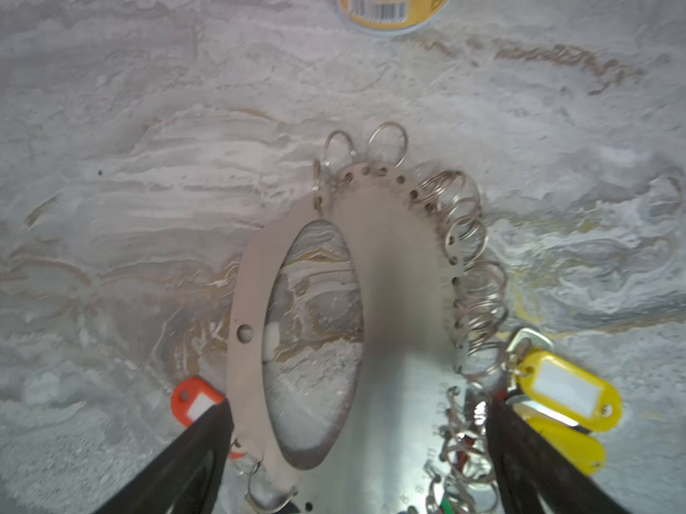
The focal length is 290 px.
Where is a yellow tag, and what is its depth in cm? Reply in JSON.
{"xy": [554, 382], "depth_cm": 13.5}
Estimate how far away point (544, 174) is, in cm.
14.4
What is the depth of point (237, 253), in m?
0.155
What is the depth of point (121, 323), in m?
0.159
